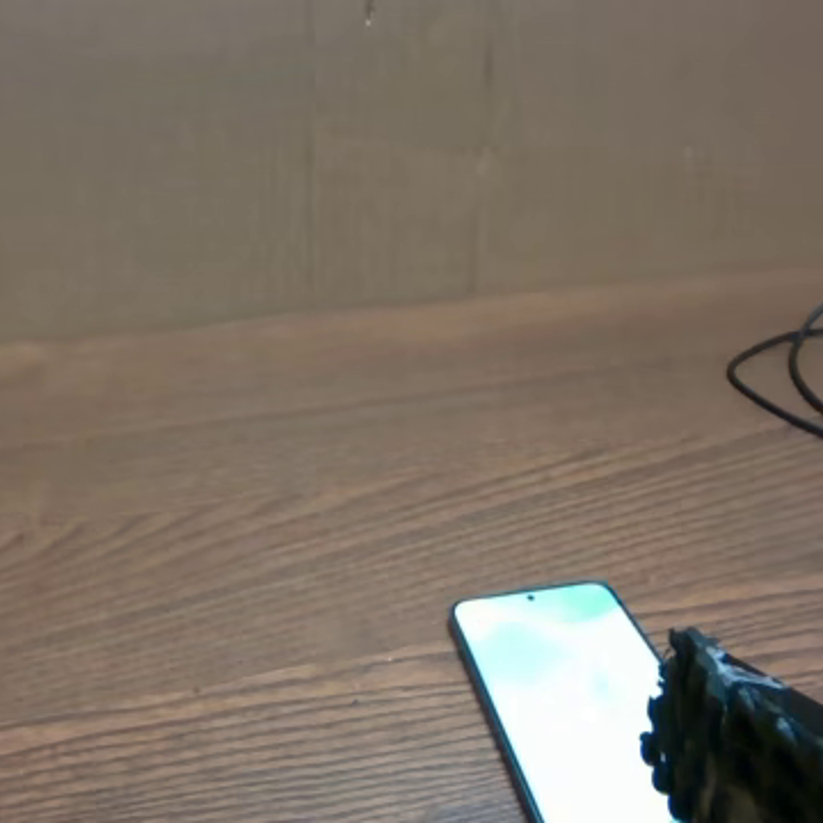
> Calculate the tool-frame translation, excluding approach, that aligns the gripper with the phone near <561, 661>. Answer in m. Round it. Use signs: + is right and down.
+0.10, +0.15
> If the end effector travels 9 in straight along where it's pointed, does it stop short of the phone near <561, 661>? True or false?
False
